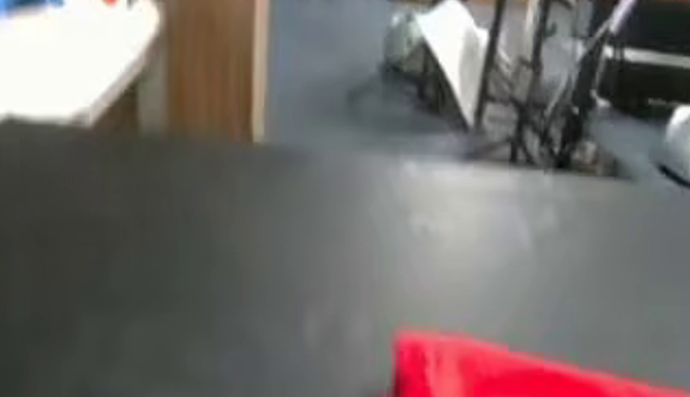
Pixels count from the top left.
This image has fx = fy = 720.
### Which is nearer to us in this shot, the surface at (x=494, y=110) or the surface at (x=361, y=343)?
surface at (x=361, y=343)

### Let me know the depth of the surface at (x=684, y=341). I need it in inches. Roughly is fine. Digits only.
14

### What's the distance from my viewpoint to the surface at (x=488, y=99), in inches? Roughly is fine. Digits only.
130

### What distance separates the surface at (x=241, y=330) from the camera, in inches? Roughly is fine. Digits only.
13

